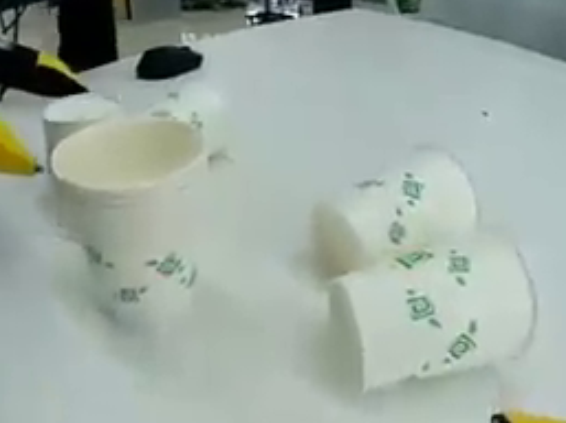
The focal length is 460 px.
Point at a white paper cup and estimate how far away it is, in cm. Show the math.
Pixel: (199, 106)
Edge pixels: (170, 94), (228, 133)
Size in pixels = √((228 - 170)² + (133 - 94)²) = 70 px
Actual size ≈ 5.7 cm
Depth = focal length · actual size / size in pixels = 460 · 5.7 / 70 = 37.5 cm
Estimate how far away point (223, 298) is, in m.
0.26
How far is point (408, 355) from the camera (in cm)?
16.9
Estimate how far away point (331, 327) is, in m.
0.24
